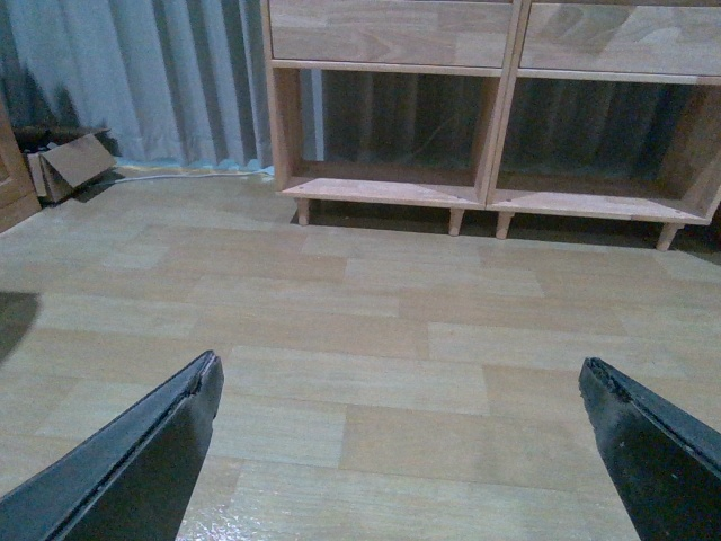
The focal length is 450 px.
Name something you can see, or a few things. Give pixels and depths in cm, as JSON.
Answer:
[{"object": "wood-pattern floor", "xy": [372, 283], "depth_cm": 109.4}]

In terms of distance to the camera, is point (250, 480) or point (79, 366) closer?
point (250, 480)

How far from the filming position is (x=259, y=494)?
2.098ft

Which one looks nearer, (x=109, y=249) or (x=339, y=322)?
(x=339, y=322)

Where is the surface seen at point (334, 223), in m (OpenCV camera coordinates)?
(-0.080, -0.162, 1.375)

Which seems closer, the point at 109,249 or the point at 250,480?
the point at 250,480

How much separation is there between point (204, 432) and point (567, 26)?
122.8 cm

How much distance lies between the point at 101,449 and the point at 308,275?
3.453ft

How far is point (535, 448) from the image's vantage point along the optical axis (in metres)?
0.719

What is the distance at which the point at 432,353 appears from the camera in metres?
0.895

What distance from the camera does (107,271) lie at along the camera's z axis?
1121mm

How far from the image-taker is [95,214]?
1396 millimetres

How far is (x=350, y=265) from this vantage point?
3.801ft

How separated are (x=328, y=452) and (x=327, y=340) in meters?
0.259

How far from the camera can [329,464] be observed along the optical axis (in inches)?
26.99

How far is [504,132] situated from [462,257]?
345 mm

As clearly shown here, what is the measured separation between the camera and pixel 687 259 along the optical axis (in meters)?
1.236

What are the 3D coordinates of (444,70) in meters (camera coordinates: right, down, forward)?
(0.204, -0.500, 1.085)
